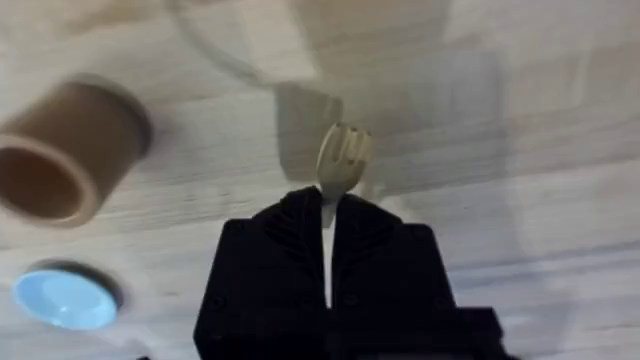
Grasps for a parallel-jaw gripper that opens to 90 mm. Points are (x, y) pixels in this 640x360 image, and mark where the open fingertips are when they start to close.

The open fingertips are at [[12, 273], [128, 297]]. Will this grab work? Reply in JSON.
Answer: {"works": true}

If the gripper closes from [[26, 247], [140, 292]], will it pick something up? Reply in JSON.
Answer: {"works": false, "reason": "slips"}

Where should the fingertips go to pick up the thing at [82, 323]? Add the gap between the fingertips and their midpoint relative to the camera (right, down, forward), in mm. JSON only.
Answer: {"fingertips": [[14, 271], [124, 312]], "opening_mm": 90, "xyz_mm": [-214, 101, 311]}

